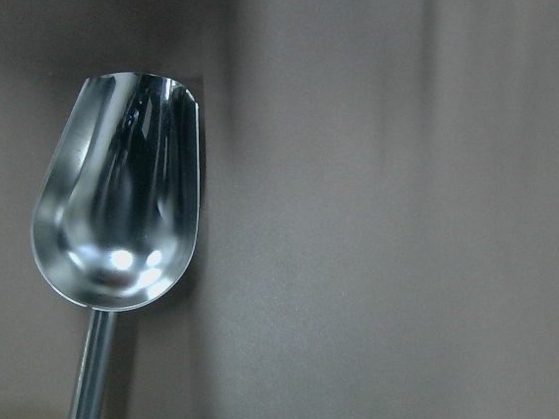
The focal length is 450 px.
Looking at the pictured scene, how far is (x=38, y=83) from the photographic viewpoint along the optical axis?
0.299 metres

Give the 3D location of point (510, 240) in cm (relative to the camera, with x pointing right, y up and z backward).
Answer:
(16.6, -2.2, -32.2)

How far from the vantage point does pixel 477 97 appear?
303 millimetres

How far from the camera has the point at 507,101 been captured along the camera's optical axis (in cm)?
30.4

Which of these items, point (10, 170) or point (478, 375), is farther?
point (478, 375)

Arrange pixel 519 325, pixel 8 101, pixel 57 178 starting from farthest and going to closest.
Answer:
pixel 519 325
pixel 8 101
pixel 57 178

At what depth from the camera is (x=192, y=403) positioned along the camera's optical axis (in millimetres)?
344

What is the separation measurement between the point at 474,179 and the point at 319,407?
204 mm

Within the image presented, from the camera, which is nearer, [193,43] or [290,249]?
[193,43]

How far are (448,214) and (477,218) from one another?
0.071 feet

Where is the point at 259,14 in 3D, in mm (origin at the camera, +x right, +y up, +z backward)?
(-13, 126, -292)

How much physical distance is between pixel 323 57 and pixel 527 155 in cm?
15.7

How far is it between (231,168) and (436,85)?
0.489 feet

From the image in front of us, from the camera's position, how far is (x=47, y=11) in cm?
29.1

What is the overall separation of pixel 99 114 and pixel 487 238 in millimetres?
274

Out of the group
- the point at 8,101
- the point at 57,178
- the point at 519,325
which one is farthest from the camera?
the point at 519,325

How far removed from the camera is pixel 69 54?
0.296 m

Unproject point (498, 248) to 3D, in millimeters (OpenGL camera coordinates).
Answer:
(158, -28, -323)

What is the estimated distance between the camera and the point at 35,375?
0.337 m

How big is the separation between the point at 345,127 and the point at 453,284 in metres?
0.139

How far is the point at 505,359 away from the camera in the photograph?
340 millimetres

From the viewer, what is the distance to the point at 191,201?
0.979 ft

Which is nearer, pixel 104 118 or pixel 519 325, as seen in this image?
pixel 104 118
